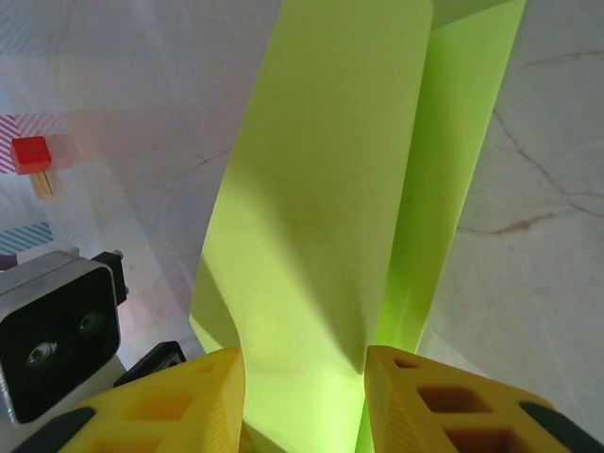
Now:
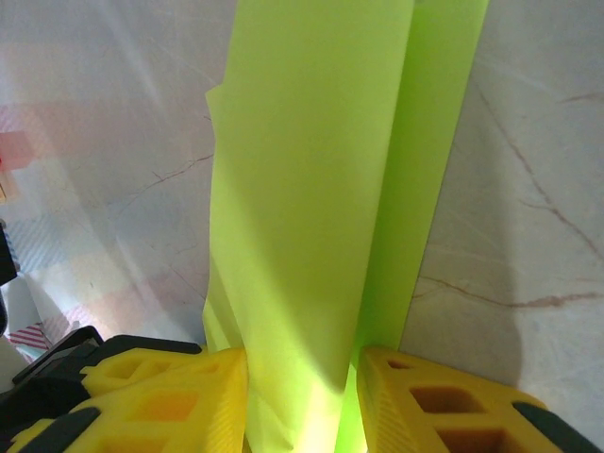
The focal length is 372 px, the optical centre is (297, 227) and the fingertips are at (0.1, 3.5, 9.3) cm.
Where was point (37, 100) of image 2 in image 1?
[88, 104]
